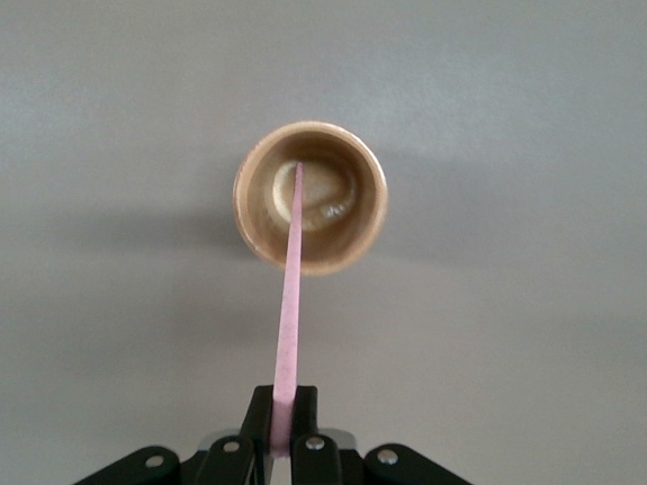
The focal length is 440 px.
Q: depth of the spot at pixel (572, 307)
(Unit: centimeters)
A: 36.4
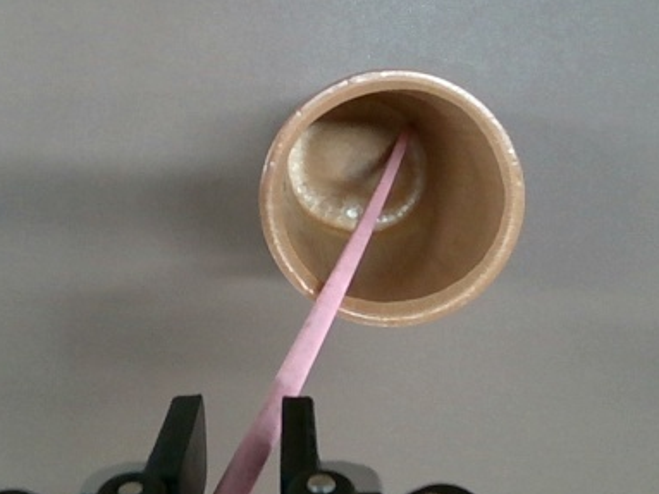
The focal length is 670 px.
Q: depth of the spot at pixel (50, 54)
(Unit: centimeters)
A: 30.7
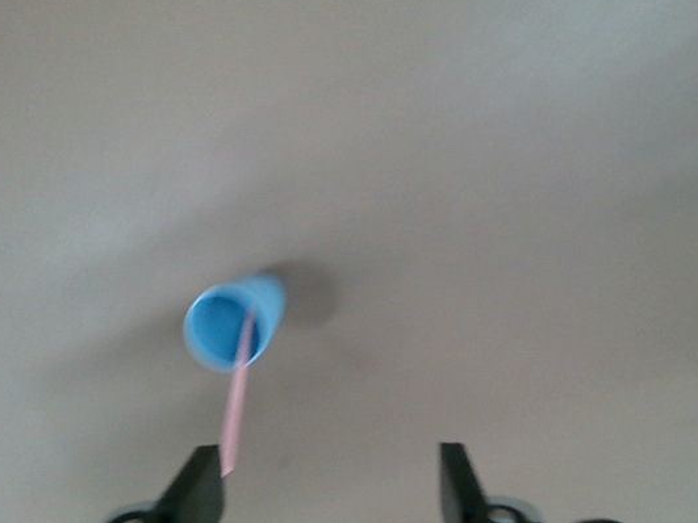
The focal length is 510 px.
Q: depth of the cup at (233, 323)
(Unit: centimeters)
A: 54.8
